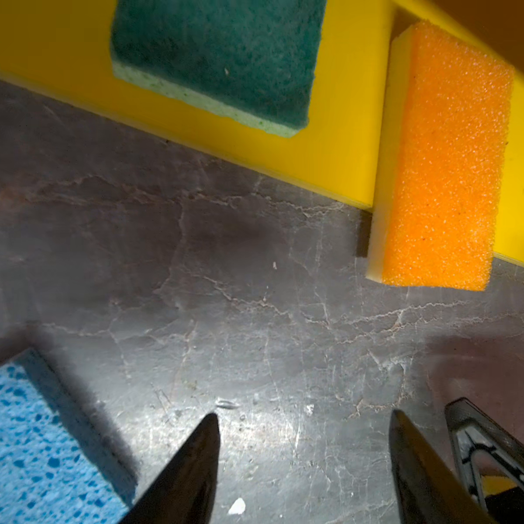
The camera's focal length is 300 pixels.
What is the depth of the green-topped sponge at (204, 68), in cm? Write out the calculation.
Actual size ≈ 7.3 cm
Edges: (112, 68), (315, 68)
Apparent size = 315 - 112 = 203 px
Depth = focal length * actual size / apparent size = 300 * 7.3 / 203 = 10.8 cm
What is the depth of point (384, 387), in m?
0.187
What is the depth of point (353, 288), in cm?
17.2
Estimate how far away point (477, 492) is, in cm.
16.2
